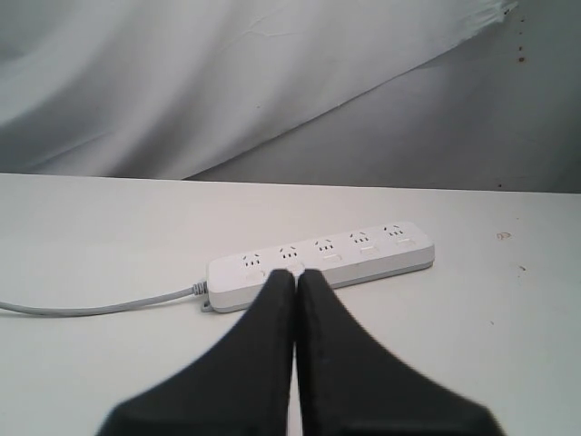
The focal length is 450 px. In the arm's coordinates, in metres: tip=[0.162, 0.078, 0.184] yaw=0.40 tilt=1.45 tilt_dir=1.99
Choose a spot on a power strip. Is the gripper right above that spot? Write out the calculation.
Power strip: pixel (358, 256)
Spot straight below the gripper: below the picture
Error right in the picture: about 0.053 m
Error up in the picture: about 0.294 m
Picture right, in the arm's axes = (cos(yaw), sin(yaw)) = (cos(0.40), sin(0.40)) = (0.921, 0.389)
Picture up, in the arm's axes = (-sin(yaw), cos(yaw)) = (-0.389, 0.921)
Move = error right * picture right + error up * picture up = 0.053 * (0.921, 0.389) + 0.294 * (-0.389, 0.921) = (-0.066, 0.291) m
New position = tip + move = (0.162, 0.078) + (-0.066, 0.291) = (0.096, 0.369) m
Distance to move = sqrt((-0.066)^2 + 0.291^2) = 0.298 m
Lined up (within 0.02 m)? 0.298 >= 0.02, so no
